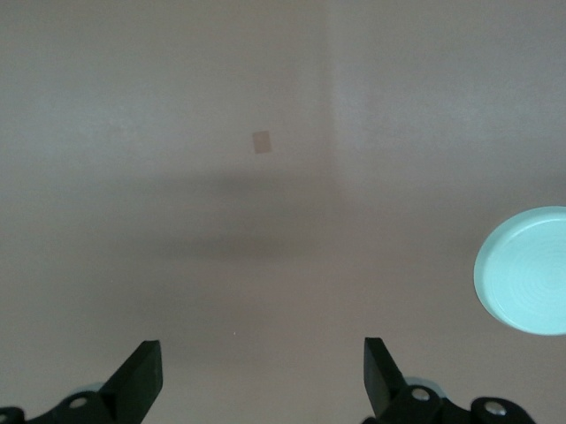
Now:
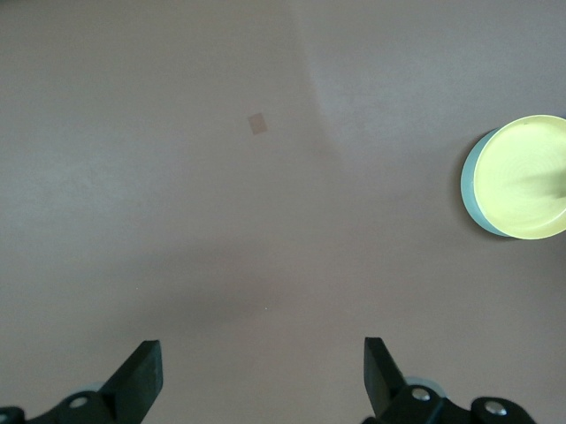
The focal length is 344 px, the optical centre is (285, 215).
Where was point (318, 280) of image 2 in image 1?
[295, 320]
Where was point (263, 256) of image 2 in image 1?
[243, 282]
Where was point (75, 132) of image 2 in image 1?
[71, 111]
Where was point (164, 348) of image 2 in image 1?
[130, 345]
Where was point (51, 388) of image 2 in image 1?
[21, 352]
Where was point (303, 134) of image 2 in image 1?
[311, 165]
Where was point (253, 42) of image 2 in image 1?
[275, 49]
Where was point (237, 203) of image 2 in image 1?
[225, 223]
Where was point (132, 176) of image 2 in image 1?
[122, 170]
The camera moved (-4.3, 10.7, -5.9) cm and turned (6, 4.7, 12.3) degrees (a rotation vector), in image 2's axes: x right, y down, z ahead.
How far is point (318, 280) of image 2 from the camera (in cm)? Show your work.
Same point in image 1: (295, 320)
Lens distortion: small
Without the rotation = (295, 320) rotated by (-6, -4.7, -12.3) degrees = (294, 359)
Disparity in y = 359 - 280 = 79 px
Pixels from centre = 359 - 215 = 144 px
Depth = (focal length * move down - pixels from centre * move ahead) / disparity = (344 * 10.7 - 144 * (-5.9)) / 79 = (3680.8 - (-849.6)) / 79 = 4530.4 / 79 = 57.3 cm
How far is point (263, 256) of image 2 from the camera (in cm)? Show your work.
Same point in image 1: (243, 282)
Lens distortion: small
Without the rotation = (243, 282) rotated by (-6, -4.7, -12.3) degrees = (233, 332)
Disparity in y = 332 - 256 = 76 px
Pixels from centre = 332 - 215 = 117 px
Depth = (focal length * move down - pixels from centre * move ahead) / disparity = (344 * 10.7 - 117 * (-5.9)) / 76 = (3680.8 - (-690.3)) / 76 = 4371.1 / 76 = 57.5 cm
